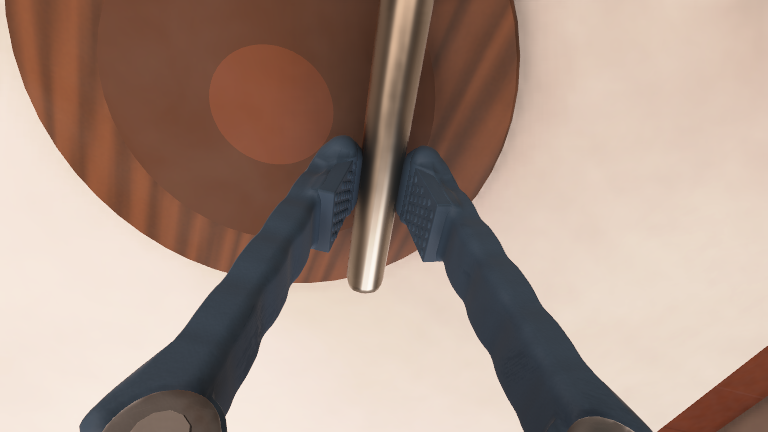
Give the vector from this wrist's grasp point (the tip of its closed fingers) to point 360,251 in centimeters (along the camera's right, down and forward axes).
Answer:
(-0.9, 3.3, 1.0)

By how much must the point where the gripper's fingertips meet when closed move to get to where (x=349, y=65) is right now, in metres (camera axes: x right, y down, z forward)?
(-0.013, -0.049, 0.005)

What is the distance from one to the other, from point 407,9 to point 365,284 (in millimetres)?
117

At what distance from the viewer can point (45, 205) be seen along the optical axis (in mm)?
245

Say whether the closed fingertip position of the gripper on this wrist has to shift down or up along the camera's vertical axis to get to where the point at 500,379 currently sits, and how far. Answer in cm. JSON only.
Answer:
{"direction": "down", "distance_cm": 5.9}

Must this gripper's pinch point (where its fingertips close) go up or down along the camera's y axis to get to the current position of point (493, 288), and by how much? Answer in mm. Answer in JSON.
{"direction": "down", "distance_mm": 36}

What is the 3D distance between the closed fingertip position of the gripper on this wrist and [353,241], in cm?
3.2

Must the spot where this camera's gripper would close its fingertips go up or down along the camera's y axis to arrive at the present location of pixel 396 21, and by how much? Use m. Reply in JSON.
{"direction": "up", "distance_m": 0.046}

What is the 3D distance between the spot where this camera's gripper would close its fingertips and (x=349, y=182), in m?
0.024

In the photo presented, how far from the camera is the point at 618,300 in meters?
0.296

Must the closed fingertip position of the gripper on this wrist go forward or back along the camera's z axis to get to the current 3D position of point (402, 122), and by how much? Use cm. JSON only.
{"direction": "back", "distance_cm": 2.3}

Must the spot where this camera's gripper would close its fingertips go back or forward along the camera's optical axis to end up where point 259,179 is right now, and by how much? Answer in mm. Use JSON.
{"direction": "forward", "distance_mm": 35}

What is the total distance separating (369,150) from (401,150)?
0.041ft

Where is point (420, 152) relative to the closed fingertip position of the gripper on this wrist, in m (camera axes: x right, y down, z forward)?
(0.016, -0.008, -0.015)

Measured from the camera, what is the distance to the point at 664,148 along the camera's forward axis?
9.10 inches

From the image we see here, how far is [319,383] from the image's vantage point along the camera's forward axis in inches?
13.52

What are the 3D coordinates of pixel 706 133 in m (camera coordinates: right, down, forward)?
(0.176, -0.045, 0.227)

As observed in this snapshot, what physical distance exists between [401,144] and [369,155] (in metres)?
0.013

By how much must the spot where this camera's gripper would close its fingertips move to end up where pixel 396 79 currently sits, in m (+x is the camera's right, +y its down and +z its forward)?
(0.006, -0.030, -0.032)

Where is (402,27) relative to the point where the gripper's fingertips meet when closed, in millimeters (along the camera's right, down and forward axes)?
(8, -44, -41)
